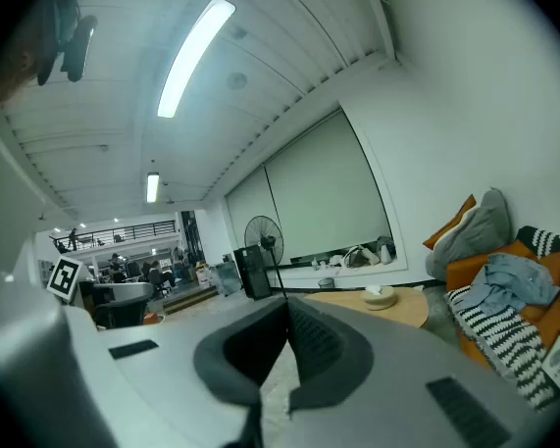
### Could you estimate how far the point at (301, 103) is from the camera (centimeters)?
Maybe 182.0 cm.

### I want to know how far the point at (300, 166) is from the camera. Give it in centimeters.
Around 230.6 cm.

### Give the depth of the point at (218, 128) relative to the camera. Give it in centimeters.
About 197.7 cm.

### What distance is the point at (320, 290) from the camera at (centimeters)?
I'd say 209.9 cm.

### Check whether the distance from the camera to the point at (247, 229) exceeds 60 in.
yes

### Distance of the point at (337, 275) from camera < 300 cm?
yes

